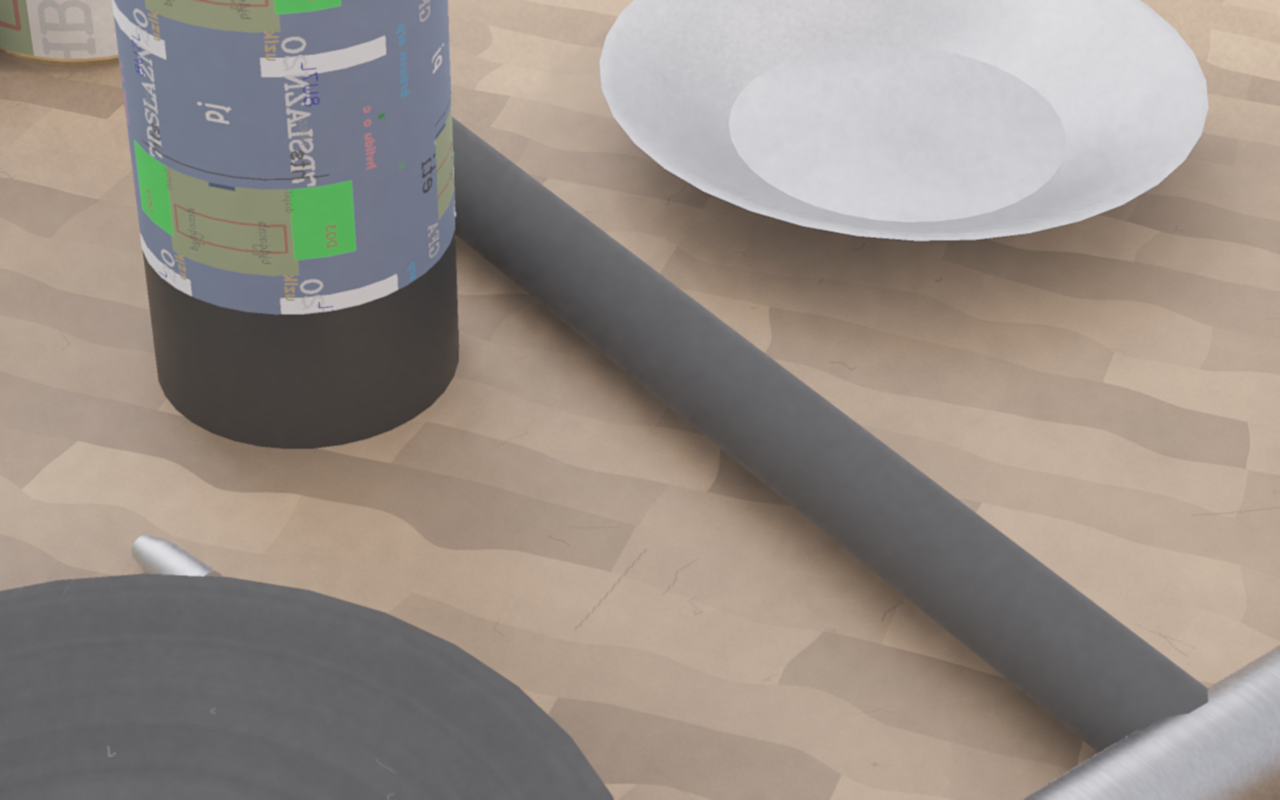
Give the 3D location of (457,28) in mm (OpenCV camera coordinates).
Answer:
(-55, -112, 797)

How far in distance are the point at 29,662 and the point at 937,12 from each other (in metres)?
0.365

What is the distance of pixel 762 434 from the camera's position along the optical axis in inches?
23.98

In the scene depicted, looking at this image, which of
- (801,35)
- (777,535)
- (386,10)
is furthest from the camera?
(801,35)

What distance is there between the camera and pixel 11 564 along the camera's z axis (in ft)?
1.966

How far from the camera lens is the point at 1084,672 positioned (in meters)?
0.544

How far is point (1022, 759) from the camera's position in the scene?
555 millimetres

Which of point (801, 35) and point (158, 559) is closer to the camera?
point (158, 559)

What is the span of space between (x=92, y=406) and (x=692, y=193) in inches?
7.04

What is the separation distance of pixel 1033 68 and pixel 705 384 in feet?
0.661

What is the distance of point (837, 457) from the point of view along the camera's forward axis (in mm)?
596

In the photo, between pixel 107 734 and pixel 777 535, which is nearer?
pixel 107 734

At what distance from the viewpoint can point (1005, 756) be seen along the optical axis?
1.822 feet

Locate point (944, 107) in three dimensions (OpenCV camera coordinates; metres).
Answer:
(0.088, -0.084, 0.757)

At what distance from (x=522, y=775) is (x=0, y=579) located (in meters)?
0.144

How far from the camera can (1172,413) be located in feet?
2.134

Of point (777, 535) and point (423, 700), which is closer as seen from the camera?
point (423, 700)

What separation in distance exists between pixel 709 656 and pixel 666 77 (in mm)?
226

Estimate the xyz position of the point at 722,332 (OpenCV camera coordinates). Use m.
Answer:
(0.020, -0.016, 0.631)

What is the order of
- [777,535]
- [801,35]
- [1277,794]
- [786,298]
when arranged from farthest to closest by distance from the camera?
[801,35]
[786,298]
[777,535]
[1277,794]

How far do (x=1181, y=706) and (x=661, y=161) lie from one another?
0.759ft

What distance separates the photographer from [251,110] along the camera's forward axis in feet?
1.891

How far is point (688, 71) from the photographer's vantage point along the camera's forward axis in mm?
757
